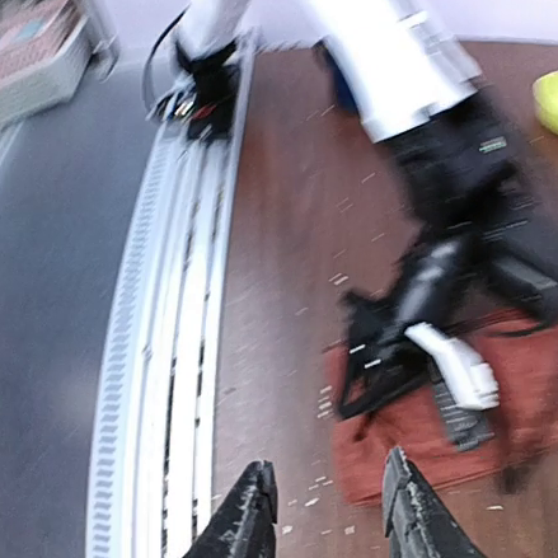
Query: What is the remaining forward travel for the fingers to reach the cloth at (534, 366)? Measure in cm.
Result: 22.7 cm.
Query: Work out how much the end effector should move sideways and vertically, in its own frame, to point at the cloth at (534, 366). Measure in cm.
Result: Right 19.5 cm, then down 15.8 cm.
